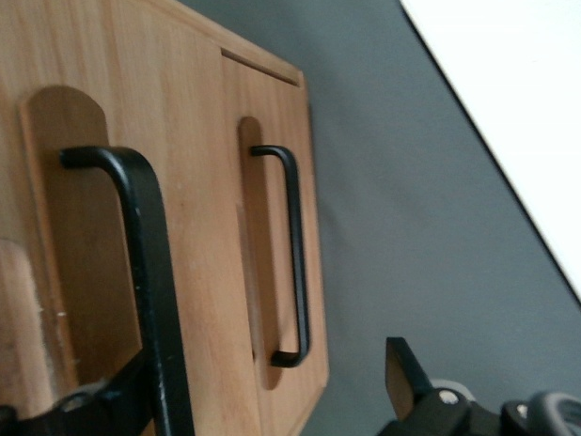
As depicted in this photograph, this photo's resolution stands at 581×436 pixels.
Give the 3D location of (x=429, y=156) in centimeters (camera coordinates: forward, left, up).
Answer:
(33.6, -13.0, 5.8)

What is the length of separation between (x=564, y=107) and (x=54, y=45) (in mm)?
344

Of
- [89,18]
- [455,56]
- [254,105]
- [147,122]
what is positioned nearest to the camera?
[89,18]

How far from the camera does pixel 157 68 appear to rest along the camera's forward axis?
18.5cm

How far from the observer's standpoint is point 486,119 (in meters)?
0.310

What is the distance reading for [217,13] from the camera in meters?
0.399

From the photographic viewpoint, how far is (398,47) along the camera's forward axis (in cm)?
33.1

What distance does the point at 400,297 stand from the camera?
371mm

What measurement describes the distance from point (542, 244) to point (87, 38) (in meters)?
0.357

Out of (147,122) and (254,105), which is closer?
(147,122)

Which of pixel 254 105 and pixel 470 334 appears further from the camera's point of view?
pixel 470 334

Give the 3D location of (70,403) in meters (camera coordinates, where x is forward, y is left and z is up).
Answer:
(0.097, 0.059, -0.050)

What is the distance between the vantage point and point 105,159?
122 mm

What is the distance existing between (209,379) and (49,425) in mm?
122

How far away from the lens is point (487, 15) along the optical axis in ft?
0.976

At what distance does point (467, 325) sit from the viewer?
1.141ft

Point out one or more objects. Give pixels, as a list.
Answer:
- thin black wire handle (148, 277)
